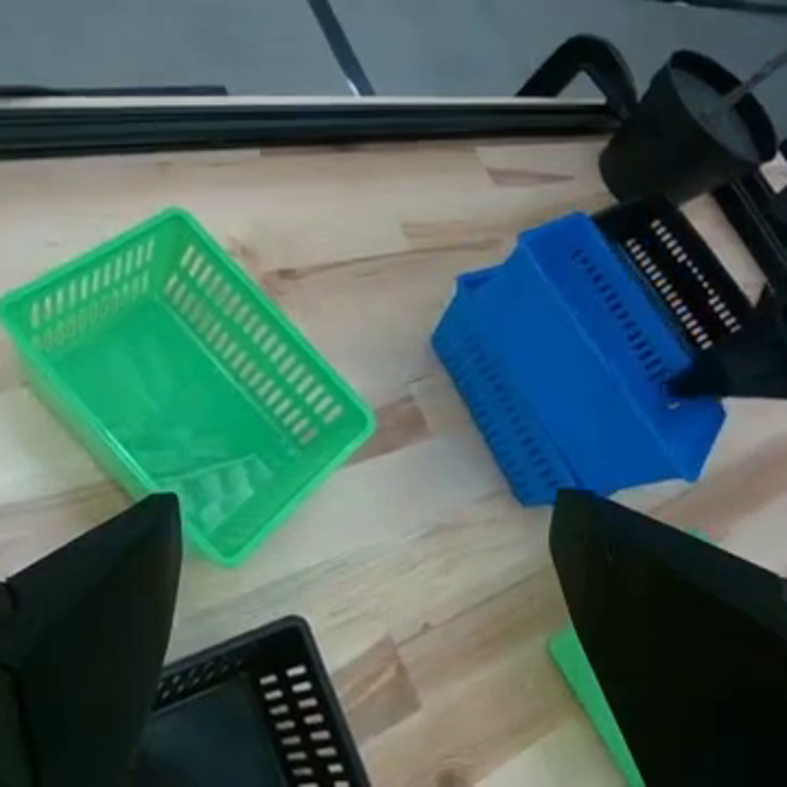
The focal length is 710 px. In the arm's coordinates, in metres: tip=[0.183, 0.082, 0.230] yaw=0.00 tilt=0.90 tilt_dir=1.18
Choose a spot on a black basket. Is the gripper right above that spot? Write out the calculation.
Black basket: pixel (248, 729)
Going straight down, the gripper lands at: (88, 673)
Offset right in the image ≈ 0.074 m
Offset up in the image ≈ -0.021 m
Image right, in the arm's axes = (cos(yaw), sin(yaw)) = (cos(0.00), sin(0.00)) = (1.000, 0.000)
Image up, in the arm's axes = (-sin(yaw), cos(yaw)) = (0.000, 1.000)
Move = offset right × image right + offset up × image up = 0.074 × (1.000, 0.000) + (-0.021) × (0.000, 1.000) = (0.074, -0.021) m
Target = tip + move = (0.183, 0.082) + (0.074, -0.021) = (0.257, 0.061) m
Distance to move = √(0.074² + (-0.021)²) = 0.077 m
Lined up (within 0.02 m)? 0.077 ≥ 0.02, so no
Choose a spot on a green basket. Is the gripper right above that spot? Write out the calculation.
Green basket: pixel (180, 374)
Going straight down, the gripper lands at: (88, 673)
Offset right in the image ≈ 0.029 m
Offset up in the image ≈ 0.153 m
Image right, in the arm's axes = (cos(yaw), sin(yaw)) = (cos(0.00), sin(0.00)) = (1.000, 0.000)
Image up, in the arm's axes = (-sin(yaw), cos(yaw)) = (0.000, 1.000)
Move = offset right × image right + offset up × image up = 0.029 × (1.000, 0.000) + 0.153 × (0.000, 1.000) = (0.029, 0.153) m
Target = tip + move = (0.183, 0.082) + (0.029, 0.153) = (0.212, 0.235) m
Distance to move = √(0.029² + 0.153²) = 0.156 m
Lined up (within 0.02 m)? 0.156 ≥ 0.02, so no
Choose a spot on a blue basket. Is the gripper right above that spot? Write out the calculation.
Blue basket: pixel (560, 346)
Going straight down, the gripper lands at: (88, 673)
Offset right in the image ≈ 0.215 m
Offset up in the image ≈ 0.167 m
Image right, in the arm's axes = (cos(yaw), sin(yaw)) = (cos(0.00), sin(0.00)) = (1.000, 0.000)
Image up, in the arm's axes = (-sin(yaw), cos(yaw)) = (0.000, 1.000)
Move = offset right × image right + offset up × image up = 0.215 × (1.000, 0.000) + 0.167 × (0.000, 1.000) = (0.215, 0.167) m
Target = tip + move = (0.183, 0.082) + (0.215, 0.167) = (0.398, 0.249) m
Distance to move = √(0.215² + 0.167²) = 0.272 m
Lined up (within 0.02 m)? 0.272 ≥ 0.02, so no
